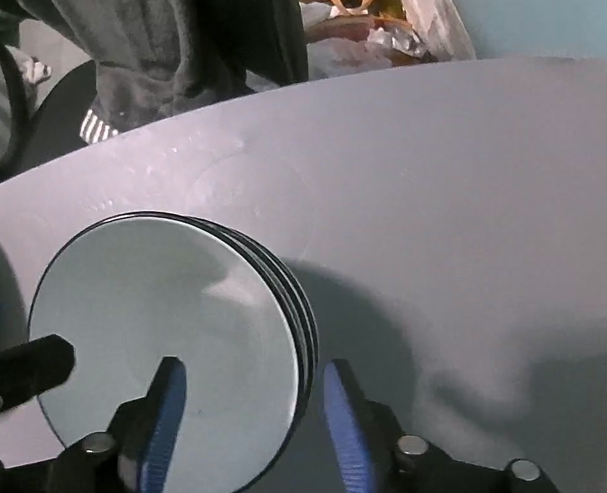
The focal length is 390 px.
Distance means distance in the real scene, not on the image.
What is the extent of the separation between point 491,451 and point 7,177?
669mm

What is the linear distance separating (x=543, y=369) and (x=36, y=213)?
336 millimetres

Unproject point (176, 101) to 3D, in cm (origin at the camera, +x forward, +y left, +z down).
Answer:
(39.3, 13.5, -16.0)

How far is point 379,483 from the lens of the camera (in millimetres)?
68

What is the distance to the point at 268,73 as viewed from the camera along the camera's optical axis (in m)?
0.336

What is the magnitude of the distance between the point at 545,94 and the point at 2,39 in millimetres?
1572

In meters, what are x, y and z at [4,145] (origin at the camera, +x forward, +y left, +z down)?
(0.841, 0.822, -0.303)

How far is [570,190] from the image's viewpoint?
7.45 inches

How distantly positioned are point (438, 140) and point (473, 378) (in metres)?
0.128

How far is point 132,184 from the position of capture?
0.711 feet

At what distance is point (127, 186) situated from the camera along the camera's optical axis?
217 mm

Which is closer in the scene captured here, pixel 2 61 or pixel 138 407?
pixel 138 407

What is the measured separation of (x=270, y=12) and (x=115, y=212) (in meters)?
0.151

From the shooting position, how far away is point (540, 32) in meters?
0.281

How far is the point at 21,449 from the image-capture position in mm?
221

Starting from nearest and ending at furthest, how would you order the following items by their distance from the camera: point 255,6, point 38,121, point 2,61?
point 255,6, point 2,61, point 38,121

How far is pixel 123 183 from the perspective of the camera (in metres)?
0.218

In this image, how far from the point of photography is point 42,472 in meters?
0.058

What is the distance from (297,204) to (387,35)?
58.4 centimetres

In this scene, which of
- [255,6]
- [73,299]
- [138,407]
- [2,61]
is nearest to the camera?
[138,407]

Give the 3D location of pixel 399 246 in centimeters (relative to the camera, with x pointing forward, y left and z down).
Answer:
(19.9, -5.0, 0.0)

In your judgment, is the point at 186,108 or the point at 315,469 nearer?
the point at 315,469
